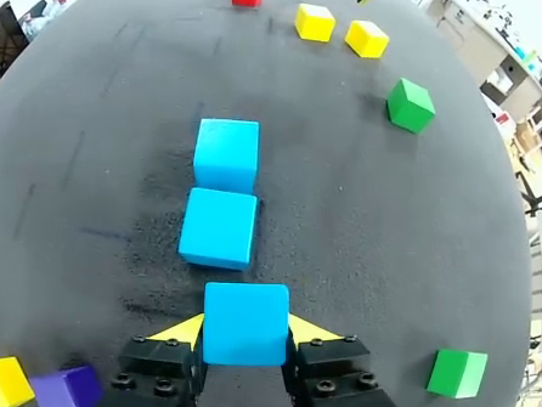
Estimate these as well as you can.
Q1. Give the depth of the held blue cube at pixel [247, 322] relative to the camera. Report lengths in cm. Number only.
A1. 8.4

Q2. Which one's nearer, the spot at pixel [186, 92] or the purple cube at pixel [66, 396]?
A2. purple cube at pixel [66, 396]

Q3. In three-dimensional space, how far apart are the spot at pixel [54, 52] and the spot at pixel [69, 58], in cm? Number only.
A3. 4.9

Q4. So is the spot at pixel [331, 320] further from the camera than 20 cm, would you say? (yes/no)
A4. No

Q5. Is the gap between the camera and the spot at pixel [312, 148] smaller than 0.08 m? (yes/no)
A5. No

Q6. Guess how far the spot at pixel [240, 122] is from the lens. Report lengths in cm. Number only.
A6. 12.9

